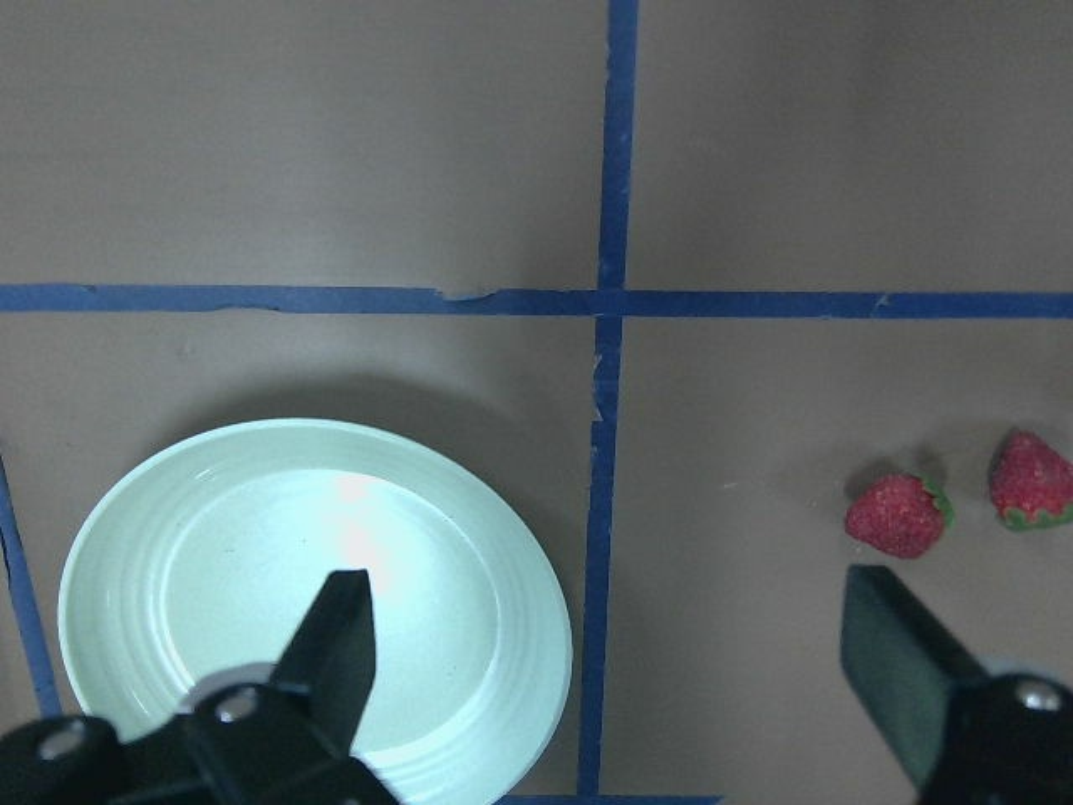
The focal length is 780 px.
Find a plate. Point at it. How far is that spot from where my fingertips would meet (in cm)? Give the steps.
Where the fingertips would meet: at (606, 590), depth ≈ 15.9 cm
Plate: at (198, 562), depth ≈ 30.9 cm
Forward = object depth − fingertip depth = 30.9 − 15.9 = 15.0 cm
Right of the fingertips ≈ -15.0 cm
Down from the fingertips ≈ 2.5 cm
Total distance = √(forward² + right² + down²) = √(15.0² + (-15.0)² + 2.5²) = 21.4 cm
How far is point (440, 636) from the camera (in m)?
0.322
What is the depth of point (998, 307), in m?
0.287
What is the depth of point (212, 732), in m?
0.095
